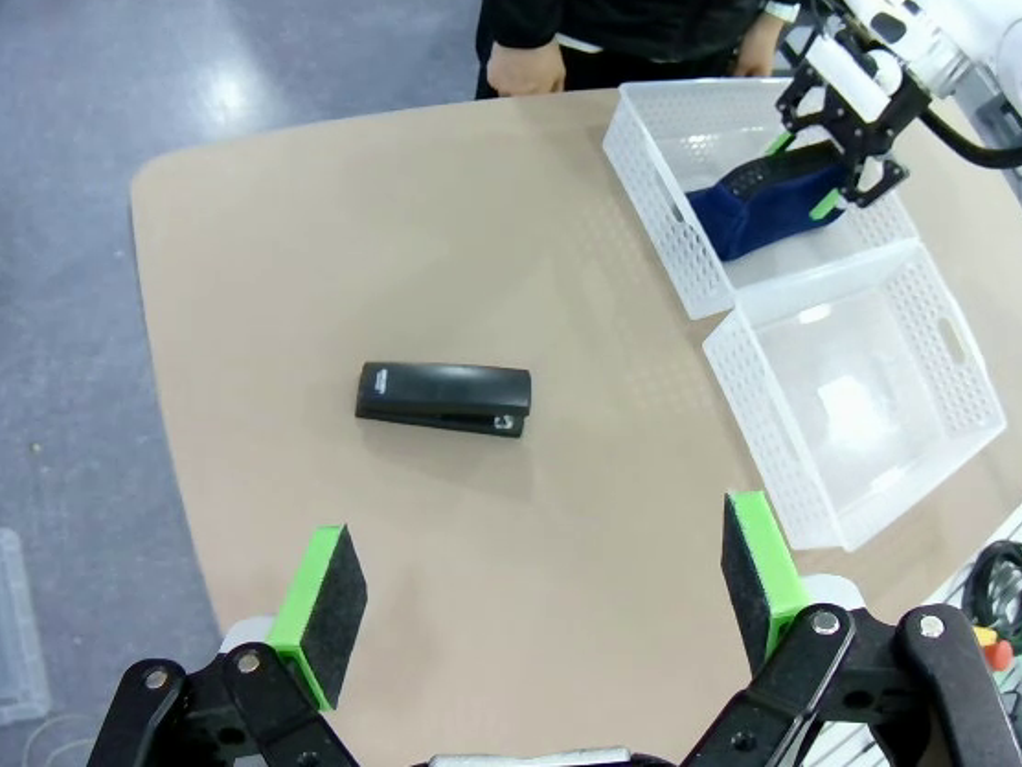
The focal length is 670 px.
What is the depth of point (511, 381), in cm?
43.1
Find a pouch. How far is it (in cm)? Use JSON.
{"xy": [752, 216], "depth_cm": 55.5}
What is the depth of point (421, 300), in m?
0.51
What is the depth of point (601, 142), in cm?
61.6
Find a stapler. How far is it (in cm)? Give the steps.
Location: (443, 398)
Opposite edges: (359, 387), (531, 405)
Apparent size = sqrt((531 - 359)^2 + (405 - 387)^2) = 173 px
Actual size ≈ 11.3 cm
Depth = focal length * actual size / apparent size = 670 * 11.3 / 173 = 43.8 cm
